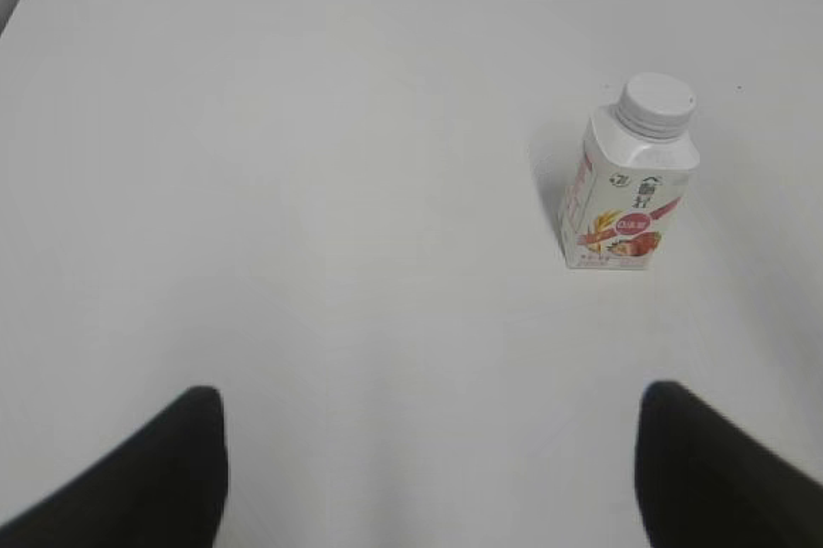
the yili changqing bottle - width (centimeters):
6
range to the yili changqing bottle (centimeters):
40
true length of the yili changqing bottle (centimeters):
13
